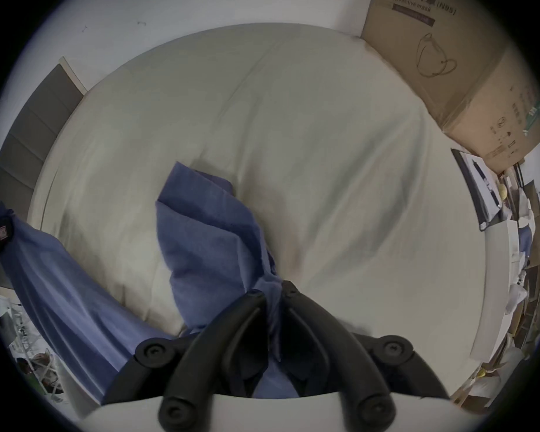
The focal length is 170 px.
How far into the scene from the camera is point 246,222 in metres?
0.12

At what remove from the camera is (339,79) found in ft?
0.60

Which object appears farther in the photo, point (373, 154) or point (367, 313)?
point (373, 154)

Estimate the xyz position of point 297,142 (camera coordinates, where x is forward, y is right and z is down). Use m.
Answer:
(0.144, 0.026, -0.068)

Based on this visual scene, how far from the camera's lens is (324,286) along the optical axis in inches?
4.47

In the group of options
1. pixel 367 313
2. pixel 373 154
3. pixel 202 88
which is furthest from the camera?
pixel 202 88

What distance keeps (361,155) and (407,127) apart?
13.0cm

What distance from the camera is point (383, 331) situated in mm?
102

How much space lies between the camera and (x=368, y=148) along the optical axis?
0.15m

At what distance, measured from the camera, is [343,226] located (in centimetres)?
12.5

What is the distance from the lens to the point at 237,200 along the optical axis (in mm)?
123

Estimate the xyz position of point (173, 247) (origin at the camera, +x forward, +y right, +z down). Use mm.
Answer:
(117, -77, 26)

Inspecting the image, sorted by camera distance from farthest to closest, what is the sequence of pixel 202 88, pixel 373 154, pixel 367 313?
1. pixel 202 88
2. pixel 373 154
3. pixel 367 313

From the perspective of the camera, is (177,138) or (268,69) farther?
(268,69)

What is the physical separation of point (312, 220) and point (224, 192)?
7.2 cm

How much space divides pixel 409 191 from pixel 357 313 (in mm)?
134

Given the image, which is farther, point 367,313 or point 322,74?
point 322,74

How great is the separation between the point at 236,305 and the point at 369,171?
0.16m

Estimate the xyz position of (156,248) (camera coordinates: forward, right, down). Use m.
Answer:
(0.119, -0.097, 0.028)

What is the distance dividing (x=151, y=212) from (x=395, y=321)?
249 millimetres

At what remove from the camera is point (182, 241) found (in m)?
0.12

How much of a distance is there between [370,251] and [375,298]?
0.04m

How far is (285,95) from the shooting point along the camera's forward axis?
165 mm
